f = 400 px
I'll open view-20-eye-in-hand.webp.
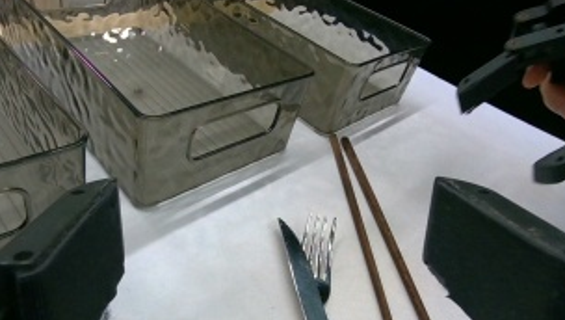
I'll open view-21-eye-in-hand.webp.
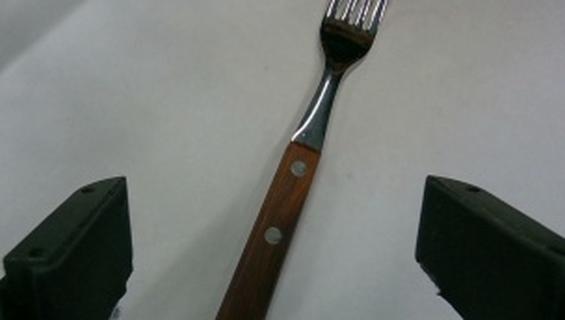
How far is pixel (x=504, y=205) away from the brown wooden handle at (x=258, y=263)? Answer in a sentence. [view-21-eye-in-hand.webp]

The distance separating pixel (x=504, y=205) and the brown wooden handle at (x=258, y=263) is roughly 8.0 cm.

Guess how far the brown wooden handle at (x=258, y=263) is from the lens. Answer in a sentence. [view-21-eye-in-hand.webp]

In camera coordinates, the brown wooden handle at (x=258, y=263) has a depth of 13.9 cm.

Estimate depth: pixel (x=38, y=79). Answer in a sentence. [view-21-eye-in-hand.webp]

Pixel (x=38, y=79) lies at roughly 15.3 cm from the camera.

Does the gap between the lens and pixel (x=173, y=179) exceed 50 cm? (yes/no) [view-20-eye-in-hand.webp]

No.

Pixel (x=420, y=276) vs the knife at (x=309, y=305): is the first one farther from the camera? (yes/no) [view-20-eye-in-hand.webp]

Yes.

